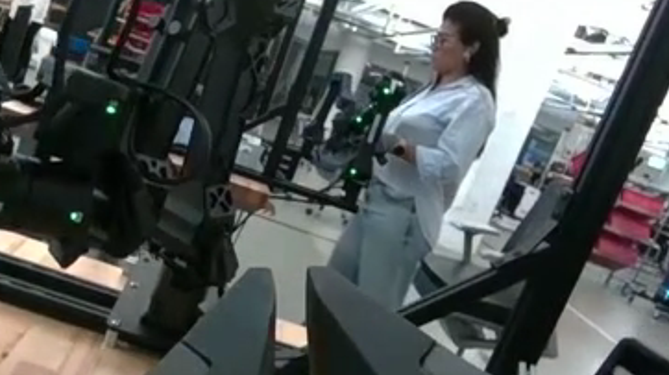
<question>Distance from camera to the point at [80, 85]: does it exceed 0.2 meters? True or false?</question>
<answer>True.</answer>
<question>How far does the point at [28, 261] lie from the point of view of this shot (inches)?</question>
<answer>Looks like 25.3 inches.</answer>
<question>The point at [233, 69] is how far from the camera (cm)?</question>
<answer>Roughly 55.2 centimeters.</answer>
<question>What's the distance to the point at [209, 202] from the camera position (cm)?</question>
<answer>About 57.8 centimeters.</answer>
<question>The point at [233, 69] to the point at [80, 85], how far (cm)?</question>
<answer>That's roughly 17.8 centimeters.</answer>
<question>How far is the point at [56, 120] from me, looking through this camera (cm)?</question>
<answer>About 39.9 centimeters from the camera.</answer>
